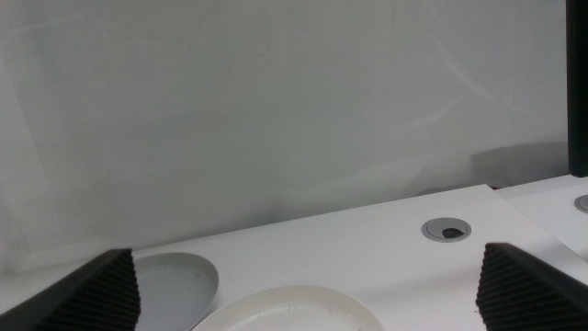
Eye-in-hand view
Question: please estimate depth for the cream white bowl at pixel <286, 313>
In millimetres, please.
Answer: The camera is 414 millimetres from the cream white bowl at pixel <286, 313>.

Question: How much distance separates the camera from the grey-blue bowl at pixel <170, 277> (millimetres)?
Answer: I'd say 514 millimetres.

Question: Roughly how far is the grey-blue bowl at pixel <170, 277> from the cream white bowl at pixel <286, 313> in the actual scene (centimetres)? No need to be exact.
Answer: Around 18 centimetres, point to point.

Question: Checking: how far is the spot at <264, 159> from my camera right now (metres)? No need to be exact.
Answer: Close to 0.60 metres.

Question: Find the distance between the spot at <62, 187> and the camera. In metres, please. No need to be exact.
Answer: It's about 0.57 metres away.

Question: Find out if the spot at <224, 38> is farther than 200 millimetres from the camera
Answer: yep

